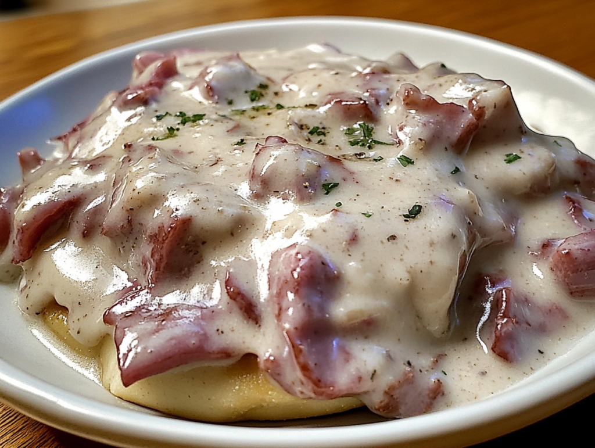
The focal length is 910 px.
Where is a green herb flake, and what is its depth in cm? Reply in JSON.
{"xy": [362, 135], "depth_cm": 30.4}
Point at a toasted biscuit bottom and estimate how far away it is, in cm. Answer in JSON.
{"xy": [201, 387], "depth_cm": 25.9}
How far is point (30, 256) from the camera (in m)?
0.30
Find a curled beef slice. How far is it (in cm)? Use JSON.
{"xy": [308, 328], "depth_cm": 24.7}
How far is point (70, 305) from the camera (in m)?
0.28
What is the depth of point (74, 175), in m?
0.30
